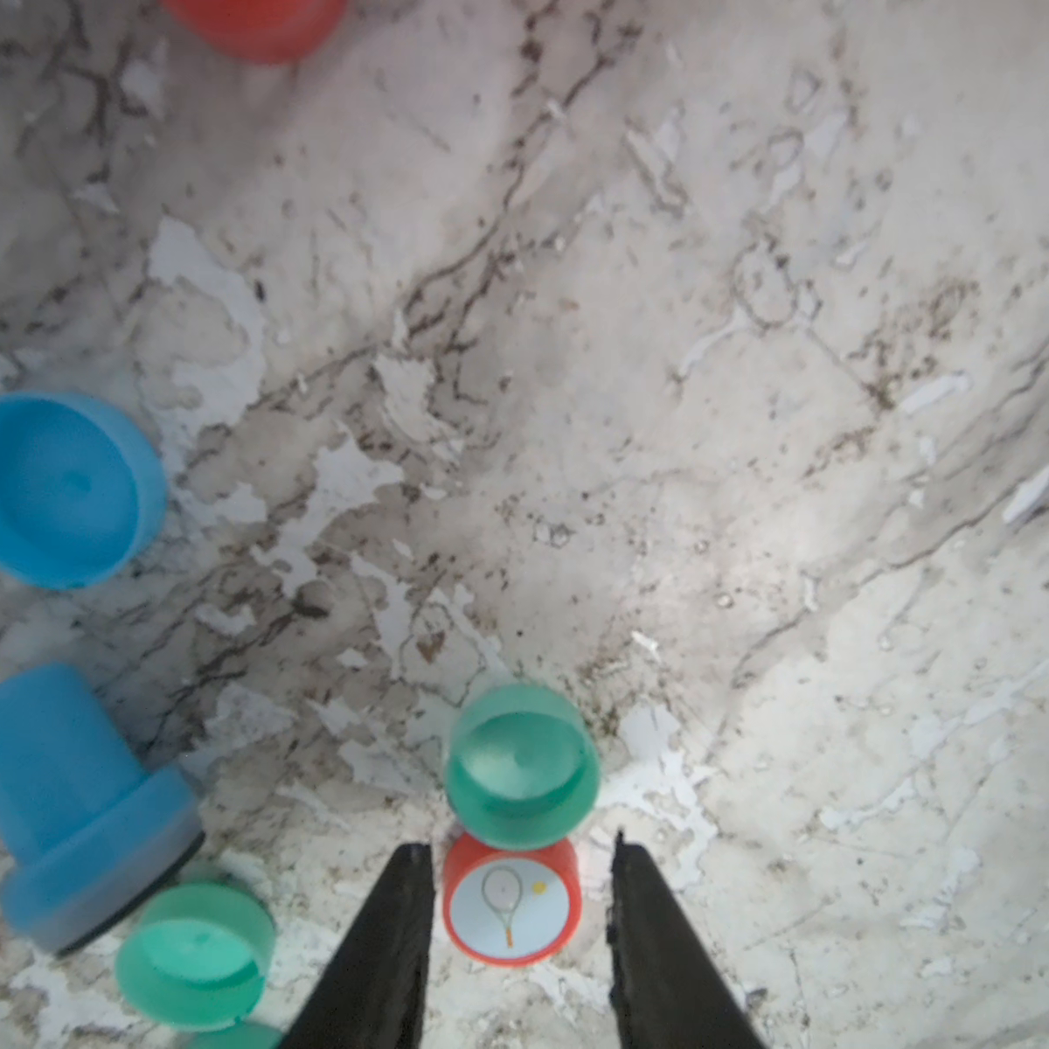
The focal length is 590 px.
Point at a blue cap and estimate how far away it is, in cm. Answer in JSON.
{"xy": [54, 468], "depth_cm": 8.8}
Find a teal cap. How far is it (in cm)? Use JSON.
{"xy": [520, 745], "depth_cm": 10.2}
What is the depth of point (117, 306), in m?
0.08
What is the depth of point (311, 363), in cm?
8.7
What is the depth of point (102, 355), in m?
0.09
